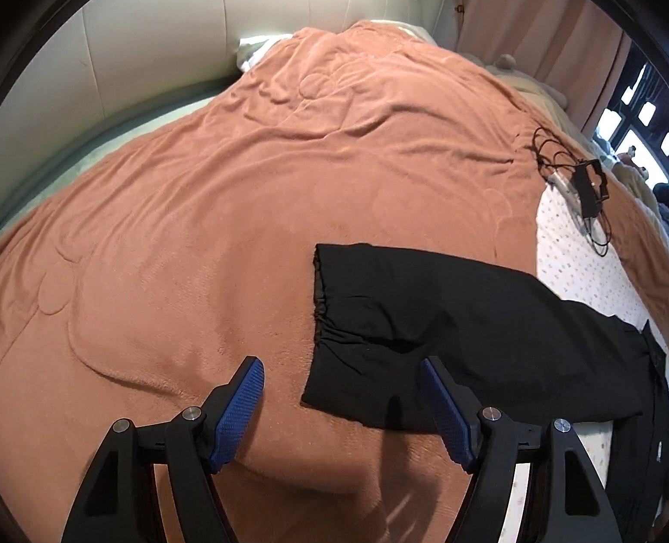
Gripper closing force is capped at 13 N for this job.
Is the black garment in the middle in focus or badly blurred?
It is reasonably in focus, with its folds and gathered edge visible.
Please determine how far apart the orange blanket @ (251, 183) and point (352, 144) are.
Looks like 5.5 inches.
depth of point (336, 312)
It's roughly 5.8 inches from the lens.
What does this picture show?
A two-fingered gripper is held over a bed with an orange-brown blanket, a black garment lying on it and a black cable off to the right.
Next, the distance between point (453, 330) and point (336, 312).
Close to 2.8 inches.
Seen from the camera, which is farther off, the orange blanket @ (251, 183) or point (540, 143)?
It would be point (540, 143).
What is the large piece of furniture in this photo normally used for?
Sleeping or resting
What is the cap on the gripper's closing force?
13 N
